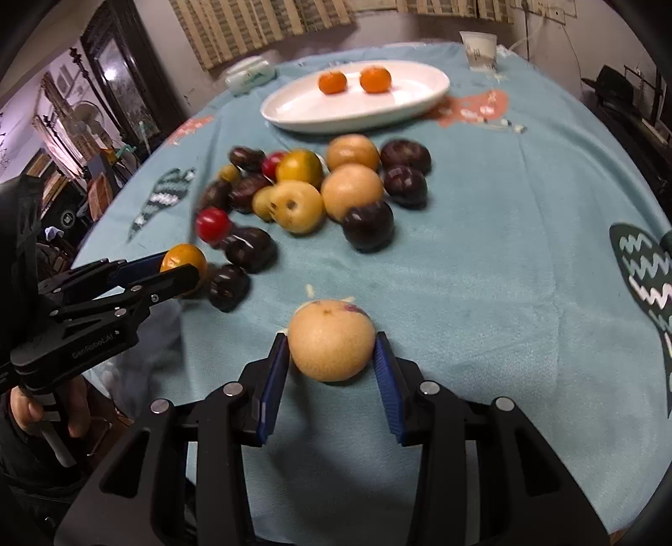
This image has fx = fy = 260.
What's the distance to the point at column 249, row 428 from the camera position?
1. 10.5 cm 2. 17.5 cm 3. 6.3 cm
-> 3.
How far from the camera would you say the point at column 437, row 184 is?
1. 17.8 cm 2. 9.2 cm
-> 1.
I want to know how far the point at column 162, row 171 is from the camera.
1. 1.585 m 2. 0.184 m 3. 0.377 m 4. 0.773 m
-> 3.
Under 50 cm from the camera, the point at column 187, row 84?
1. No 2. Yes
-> 1.
